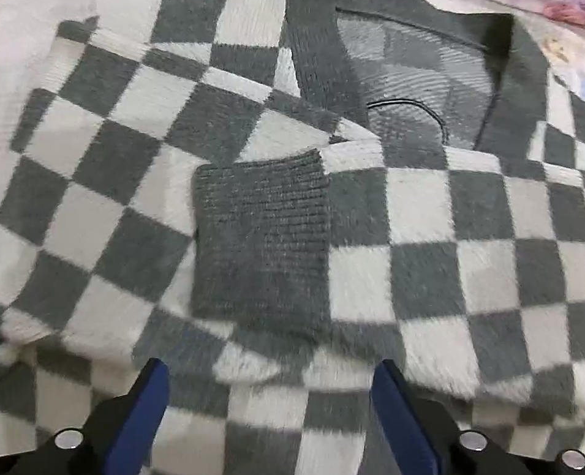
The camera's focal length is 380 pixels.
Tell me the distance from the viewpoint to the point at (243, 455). 7.9 inches, roughly.
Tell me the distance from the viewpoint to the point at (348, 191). 8.6 inches, roughly.
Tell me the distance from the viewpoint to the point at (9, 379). 7.7 inches, roughly.
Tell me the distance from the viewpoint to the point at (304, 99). 9.1 inches, roughly.
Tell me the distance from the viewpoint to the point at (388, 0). 10.3 inches, roughly.
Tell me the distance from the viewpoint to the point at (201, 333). 7.8 inches, roughly.
